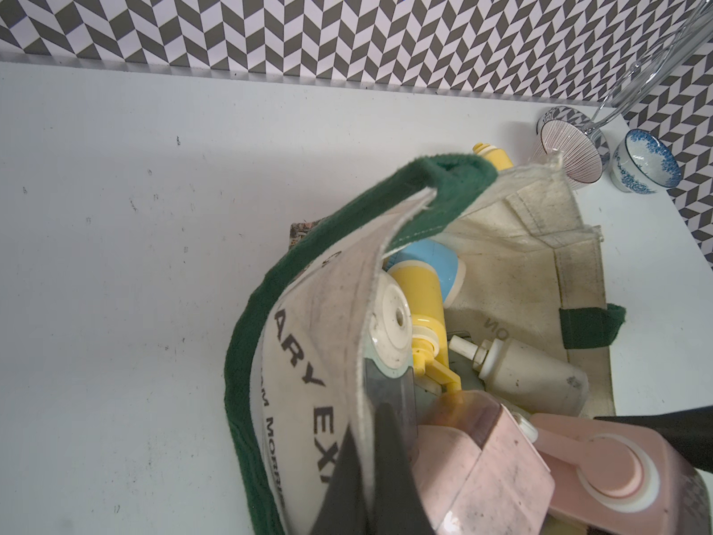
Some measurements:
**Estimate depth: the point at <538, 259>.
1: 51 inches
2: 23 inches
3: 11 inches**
3

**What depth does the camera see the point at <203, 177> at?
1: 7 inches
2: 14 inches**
2

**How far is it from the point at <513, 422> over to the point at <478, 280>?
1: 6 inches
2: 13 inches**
1

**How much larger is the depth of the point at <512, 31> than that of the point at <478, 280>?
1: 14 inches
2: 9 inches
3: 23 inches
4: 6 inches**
2

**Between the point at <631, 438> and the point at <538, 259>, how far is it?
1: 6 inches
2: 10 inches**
1

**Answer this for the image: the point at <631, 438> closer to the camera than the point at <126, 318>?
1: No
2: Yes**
2

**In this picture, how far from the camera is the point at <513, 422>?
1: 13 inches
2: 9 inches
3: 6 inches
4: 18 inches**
3

